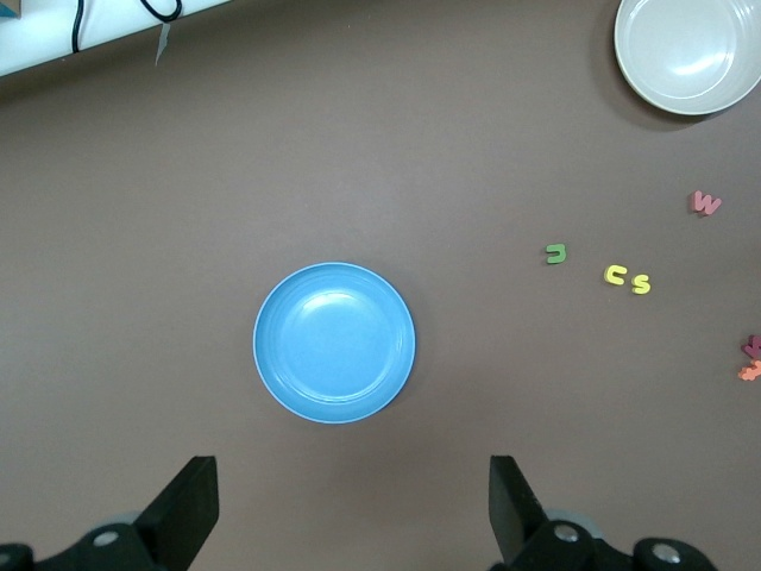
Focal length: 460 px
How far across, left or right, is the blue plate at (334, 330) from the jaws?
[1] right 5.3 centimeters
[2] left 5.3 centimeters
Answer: [2] left 5.3 centimeters
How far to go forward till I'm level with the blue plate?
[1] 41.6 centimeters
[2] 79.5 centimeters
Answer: [1] 41.6 centimeters
